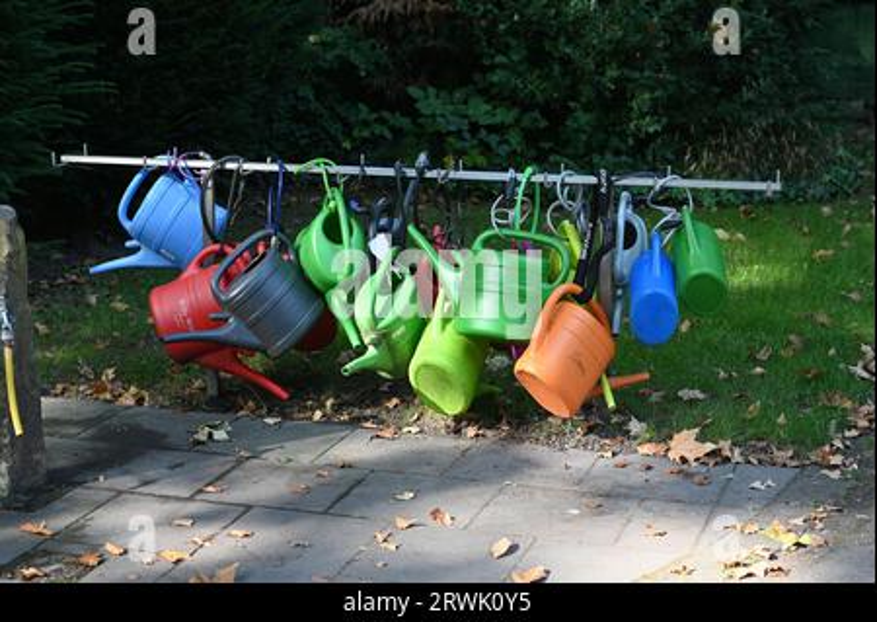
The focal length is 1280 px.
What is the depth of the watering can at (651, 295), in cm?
407.0
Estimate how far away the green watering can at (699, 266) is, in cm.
412.1
